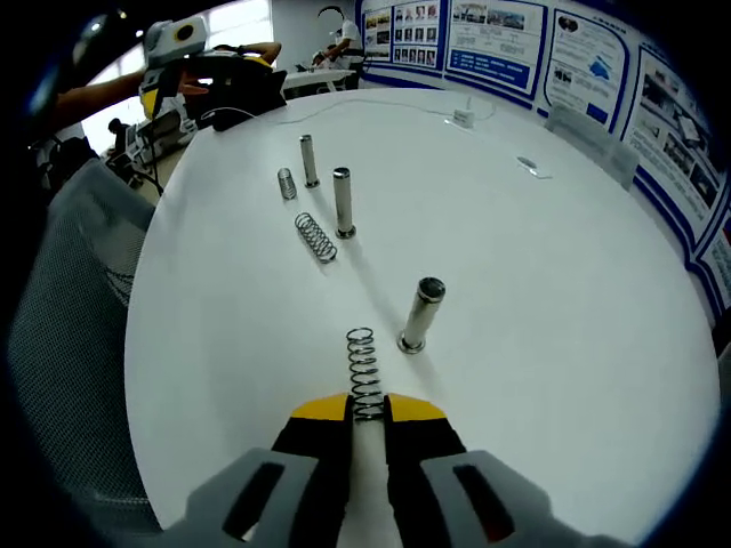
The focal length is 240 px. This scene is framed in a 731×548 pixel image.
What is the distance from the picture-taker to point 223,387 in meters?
0.117

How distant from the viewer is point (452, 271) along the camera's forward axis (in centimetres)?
17.3

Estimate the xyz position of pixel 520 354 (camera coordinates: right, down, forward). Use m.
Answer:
(0.100, 0.048, 0.133)

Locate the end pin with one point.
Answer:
(418, 314)

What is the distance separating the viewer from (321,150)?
30.2 cm

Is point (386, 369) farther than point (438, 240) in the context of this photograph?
No

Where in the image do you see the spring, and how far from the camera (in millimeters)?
(362, 361), 133 millimeters

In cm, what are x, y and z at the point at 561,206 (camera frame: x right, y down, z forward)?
(27.0, -10.8, 24.7)

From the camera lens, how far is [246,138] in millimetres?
373

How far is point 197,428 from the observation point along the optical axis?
9.8 cm

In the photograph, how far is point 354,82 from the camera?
1.861m

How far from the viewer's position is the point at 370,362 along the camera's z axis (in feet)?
0.432

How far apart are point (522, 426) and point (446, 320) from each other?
88mm

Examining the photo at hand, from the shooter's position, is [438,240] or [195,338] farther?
[438,240]

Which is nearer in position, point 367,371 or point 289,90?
point 367,371

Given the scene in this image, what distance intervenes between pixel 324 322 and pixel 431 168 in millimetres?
231

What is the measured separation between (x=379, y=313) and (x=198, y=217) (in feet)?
0.767

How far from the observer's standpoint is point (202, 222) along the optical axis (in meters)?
0.212
